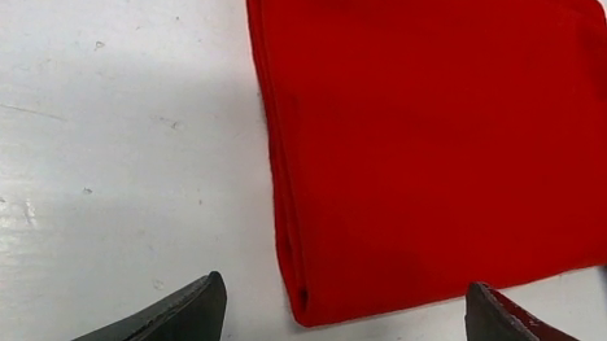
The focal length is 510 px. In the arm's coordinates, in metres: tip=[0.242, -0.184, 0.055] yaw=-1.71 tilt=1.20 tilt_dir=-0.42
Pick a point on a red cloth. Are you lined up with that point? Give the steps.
Red cloth: at (439, 57)
Spot straight below the gripper: (291, 298)
Error right in the picture ≈ 0.065 m
Error up in the picture ≈ 0.114 m
Picture right, in the arm's axes = (cos(yaw), sin(yaw)) = (cos(-1.71), sin(-1.71)) = (-0.139, -0.990)
Picture up, in the arm's axes = (-sin(yaw), cos(yaw)) = (0.990, -0.139)
Move = error right * picture right + error up * picture up = 0.065 * (-0.139, -0.990) + 0.114 * (0.990, -0.139) = (0.104, -0.080) m
Target = tip + move = (0.242, -0.184) + (0.104, -0.080) = (0.346, -0.264) m
Distance to move = sqrt(0.104^2 + (-0.080)^2) = 0.131 m
Lined up (within 0.02 m)? 0.131 >= 0.02, so no
